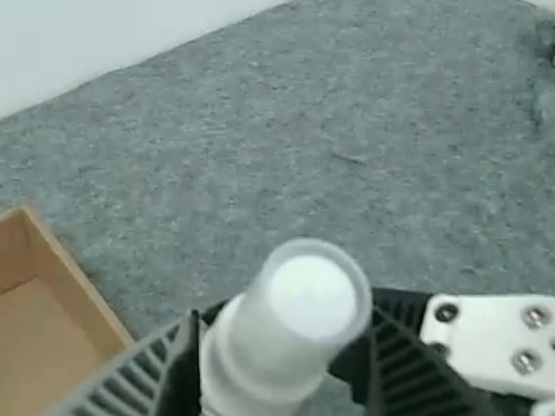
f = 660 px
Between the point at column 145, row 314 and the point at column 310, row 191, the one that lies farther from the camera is the point at column 310, row 191.
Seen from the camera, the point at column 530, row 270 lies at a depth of 14 in.
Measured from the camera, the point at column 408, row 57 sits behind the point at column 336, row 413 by 7 in.
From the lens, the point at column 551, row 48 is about 20 in away.
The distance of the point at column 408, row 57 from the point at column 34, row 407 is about 14 in.
